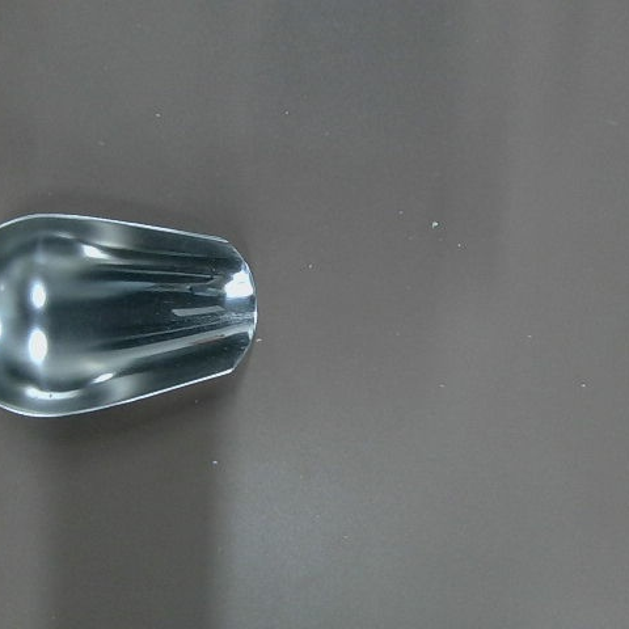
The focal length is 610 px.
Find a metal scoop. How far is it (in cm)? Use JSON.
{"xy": [68, 315], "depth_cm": 31.2}
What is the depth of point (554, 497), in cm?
34.0
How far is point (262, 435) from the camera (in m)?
0.34
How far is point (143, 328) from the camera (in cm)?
32.1
